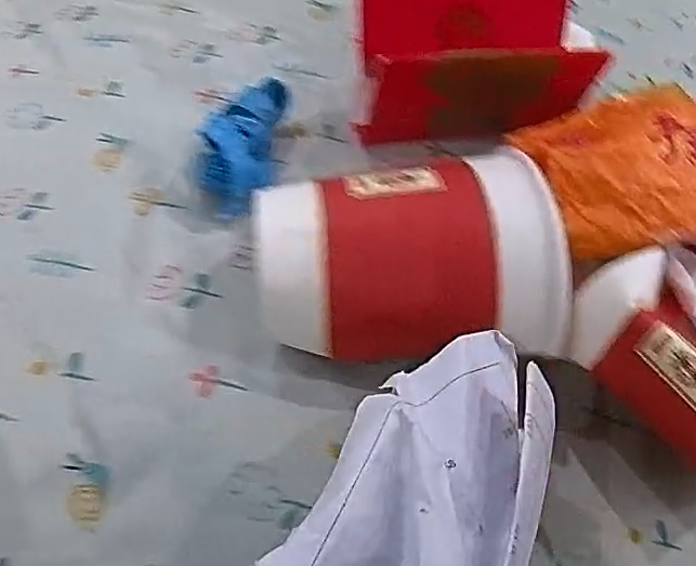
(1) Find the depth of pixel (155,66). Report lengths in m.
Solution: 0.283 m, roughly.
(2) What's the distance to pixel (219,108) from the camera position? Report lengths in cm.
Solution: Around 27.0 cm.
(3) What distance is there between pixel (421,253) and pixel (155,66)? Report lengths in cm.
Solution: Best guess: 17.1 cm.
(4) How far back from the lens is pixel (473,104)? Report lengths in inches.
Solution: That's 9.8 in.
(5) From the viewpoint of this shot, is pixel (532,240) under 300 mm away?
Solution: yes
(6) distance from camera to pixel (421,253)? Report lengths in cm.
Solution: Around 18.7 cm.
